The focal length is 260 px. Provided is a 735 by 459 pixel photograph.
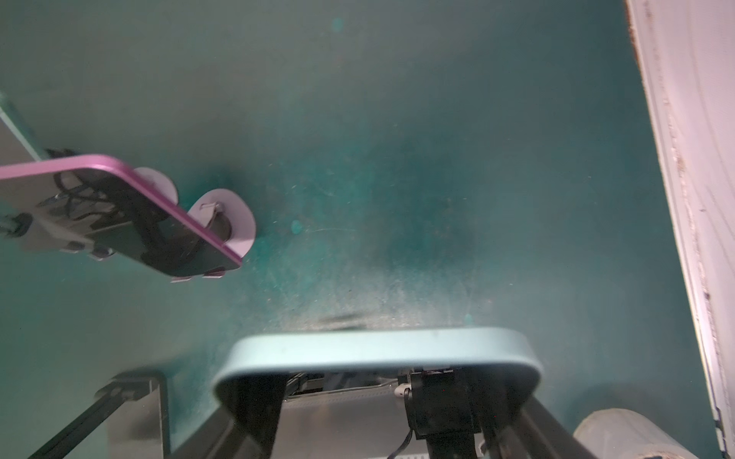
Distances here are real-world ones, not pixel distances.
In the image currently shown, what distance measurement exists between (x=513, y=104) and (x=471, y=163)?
0.237 ft

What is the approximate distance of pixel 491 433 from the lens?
0.228 ft

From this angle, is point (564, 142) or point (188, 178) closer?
point (564, 142)

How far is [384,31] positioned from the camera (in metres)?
0.29

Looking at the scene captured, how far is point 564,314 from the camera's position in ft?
0.87

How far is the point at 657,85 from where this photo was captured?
0.872 feet

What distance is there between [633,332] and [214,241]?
40.2 centimetres

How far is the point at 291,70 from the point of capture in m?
0.29

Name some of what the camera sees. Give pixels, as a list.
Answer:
- phone [378,349]

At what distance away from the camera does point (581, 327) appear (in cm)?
26.3

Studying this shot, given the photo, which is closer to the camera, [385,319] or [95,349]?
[385,319]

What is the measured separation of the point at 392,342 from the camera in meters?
0.05

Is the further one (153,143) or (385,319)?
(153,143)

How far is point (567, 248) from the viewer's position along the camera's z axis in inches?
10.46

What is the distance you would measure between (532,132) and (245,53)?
1.095ft

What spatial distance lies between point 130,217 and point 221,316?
170 millimetres

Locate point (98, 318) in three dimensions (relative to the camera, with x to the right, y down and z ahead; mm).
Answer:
(-344, 111, 312)

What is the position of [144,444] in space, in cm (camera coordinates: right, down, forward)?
(-27.4, 24.1, 29.8)
